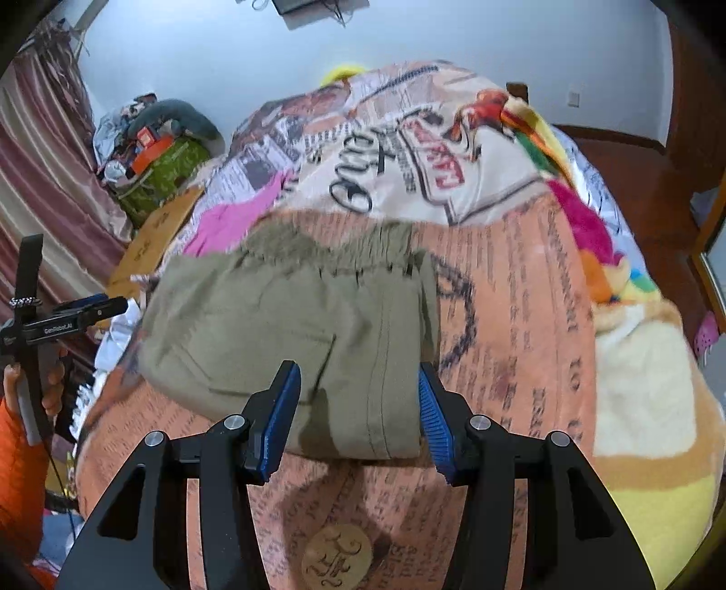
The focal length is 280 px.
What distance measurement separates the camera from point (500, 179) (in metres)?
0.270

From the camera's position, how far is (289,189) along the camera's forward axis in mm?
393

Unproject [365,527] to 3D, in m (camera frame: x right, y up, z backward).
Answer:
(0.005, -0.111, -0.105)

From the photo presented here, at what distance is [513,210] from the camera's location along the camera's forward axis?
0.256m

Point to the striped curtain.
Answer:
(54, 181)

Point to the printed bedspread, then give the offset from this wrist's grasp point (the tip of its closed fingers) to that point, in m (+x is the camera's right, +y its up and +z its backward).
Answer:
(512, 317), offset (0.130, 0.023, -0.077)

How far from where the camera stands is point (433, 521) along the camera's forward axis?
10.7 centimetres

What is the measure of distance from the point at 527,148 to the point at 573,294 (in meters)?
0.262

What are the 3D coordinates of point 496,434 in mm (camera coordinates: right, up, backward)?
(40, -38, -66)

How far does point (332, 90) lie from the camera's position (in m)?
0.606

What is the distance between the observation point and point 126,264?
689 millimetres

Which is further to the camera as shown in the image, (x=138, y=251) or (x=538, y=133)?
(x=138, y=251)

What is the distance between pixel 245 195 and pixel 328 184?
331 millimetres

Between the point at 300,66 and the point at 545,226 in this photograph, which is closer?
the point at 545,226

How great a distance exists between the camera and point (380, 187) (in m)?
0.322

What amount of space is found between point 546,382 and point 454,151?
320 mm

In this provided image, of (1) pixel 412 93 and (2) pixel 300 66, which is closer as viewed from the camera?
(1) pixel 412 93

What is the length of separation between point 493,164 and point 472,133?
0.073 metres

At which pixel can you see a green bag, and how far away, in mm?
(168,177), 1208 mm

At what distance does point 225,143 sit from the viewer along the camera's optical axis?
1.467m

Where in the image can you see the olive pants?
(290, 345)
